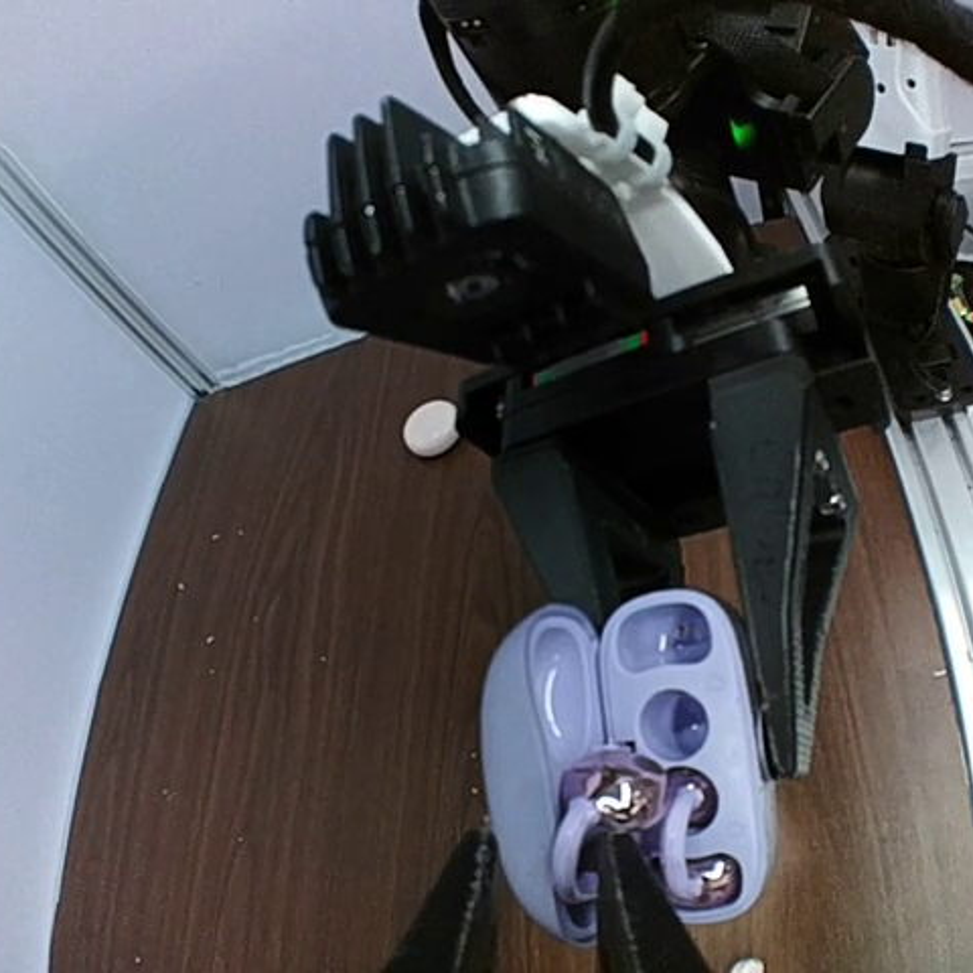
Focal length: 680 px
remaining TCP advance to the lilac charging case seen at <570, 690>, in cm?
3.2 cm from the fingertips.
